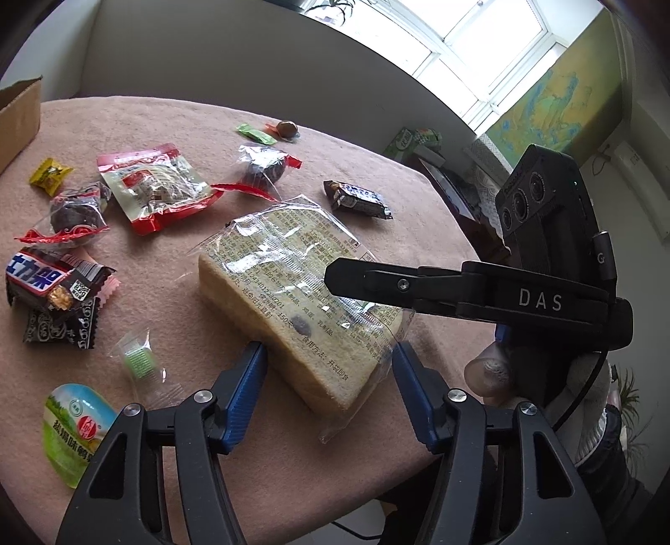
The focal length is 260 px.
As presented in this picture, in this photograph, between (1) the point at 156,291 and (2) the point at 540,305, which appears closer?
(2) the point at 540,305

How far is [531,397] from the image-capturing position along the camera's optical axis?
0.089 m

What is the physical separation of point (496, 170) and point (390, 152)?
2.321 ft

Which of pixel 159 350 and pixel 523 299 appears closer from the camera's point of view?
pixel 523 299

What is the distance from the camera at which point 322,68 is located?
554 mm

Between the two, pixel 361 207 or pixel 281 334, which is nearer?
pixel 281 334

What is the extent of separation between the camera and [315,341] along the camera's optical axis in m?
0.113

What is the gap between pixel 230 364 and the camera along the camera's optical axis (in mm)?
116

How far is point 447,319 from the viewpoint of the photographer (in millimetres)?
234

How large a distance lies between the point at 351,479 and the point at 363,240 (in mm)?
192

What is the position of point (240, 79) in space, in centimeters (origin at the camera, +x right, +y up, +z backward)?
(-24.3, 53.8, -51.1)

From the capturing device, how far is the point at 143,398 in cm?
8.3

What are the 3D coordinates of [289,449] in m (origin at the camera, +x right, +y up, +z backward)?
(-0.020, -0.082, -0.105)

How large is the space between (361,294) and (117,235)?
14.5 centimetres

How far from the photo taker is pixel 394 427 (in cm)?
14.0

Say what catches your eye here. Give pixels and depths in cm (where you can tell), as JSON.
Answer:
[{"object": "red pouch", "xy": [155, 185], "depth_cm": 13.0}, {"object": "green jelly cup", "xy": [76, 423]}, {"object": "bagged bread loaf", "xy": [292, 294], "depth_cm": 12.0}]

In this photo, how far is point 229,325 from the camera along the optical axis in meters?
0.127

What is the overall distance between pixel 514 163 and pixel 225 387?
1650mm
